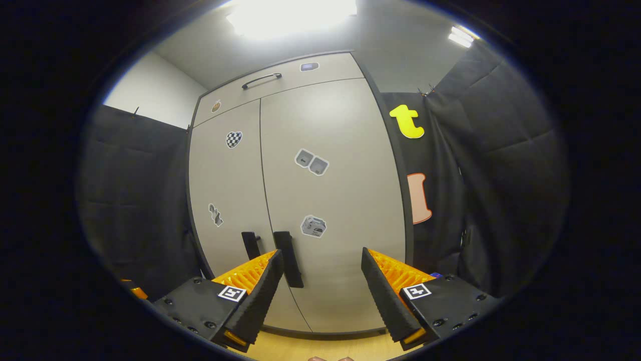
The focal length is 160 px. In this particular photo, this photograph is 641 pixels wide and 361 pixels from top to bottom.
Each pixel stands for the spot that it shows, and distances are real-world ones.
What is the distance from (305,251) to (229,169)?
27.2cm

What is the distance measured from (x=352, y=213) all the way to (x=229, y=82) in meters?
0.59

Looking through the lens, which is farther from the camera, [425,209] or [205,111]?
[425,209]

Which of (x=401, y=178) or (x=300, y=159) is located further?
(x=300, y=159)

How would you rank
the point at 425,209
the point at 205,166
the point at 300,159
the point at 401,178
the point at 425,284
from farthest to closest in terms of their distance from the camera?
1. the point at 425,209
2. the point at 205,166
3. the point at 300,159
4. the point at 401,178
5. the point at 425,284

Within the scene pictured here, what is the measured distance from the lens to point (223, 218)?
34.9 centimetres

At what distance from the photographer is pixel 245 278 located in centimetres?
8.3

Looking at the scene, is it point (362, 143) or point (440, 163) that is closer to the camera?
point (362, 143)

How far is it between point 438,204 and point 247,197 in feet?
3.21

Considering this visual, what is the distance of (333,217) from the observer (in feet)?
0.94

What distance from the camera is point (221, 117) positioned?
35.4 cm

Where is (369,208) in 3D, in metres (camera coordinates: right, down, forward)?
(0.086, 0.050, 0.273)

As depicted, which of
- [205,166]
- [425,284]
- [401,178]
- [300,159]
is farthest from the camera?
[205,166]

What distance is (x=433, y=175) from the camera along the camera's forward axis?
2.613 ft

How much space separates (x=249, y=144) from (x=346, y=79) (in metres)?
0.28

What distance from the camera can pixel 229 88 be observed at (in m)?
0.36

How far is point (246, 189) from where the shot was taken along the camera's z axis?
326 mm

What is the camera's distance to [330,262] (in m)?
0.28

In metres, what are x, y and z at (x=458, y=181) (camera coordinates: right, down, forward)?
(0.812, -0.019, 0.690)

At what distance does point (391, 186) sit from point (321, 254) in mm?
198

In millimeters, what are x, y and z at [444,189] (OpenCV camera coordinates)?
(741, 35, 757)

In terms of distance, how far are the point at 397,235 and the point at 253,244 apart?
0.29m

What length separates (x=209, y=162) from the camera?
1.169 feet
